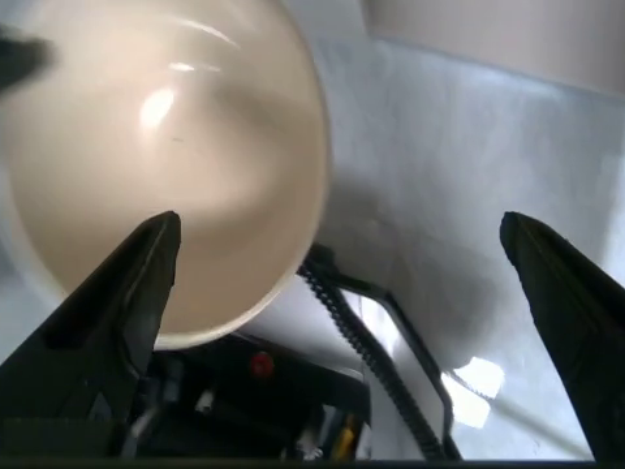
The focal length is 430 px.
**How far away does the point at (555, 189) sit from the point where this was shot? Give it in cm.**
about 60.3 cm

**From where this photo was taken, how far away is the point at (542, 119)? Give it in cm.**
about 58.6 cm

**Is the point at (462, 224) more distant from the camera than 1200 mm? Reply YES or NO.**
NO

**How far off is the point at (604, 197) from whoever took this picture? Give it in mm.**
about 588 mm

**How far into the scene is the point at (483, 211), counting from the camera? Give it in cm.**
about 64.5 cm

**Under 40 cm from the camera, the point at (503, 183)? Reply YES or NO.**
NO

